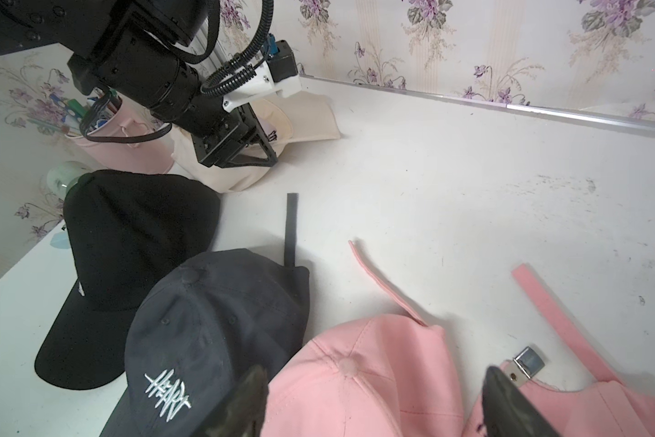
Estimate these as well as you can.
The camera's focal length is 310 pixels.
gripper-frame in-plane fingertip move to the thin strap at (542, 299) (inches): 6.8 right, 5.0 down
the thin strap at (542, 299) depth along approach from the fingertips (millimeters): 176
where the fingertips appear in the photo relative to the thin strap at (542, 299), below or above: below
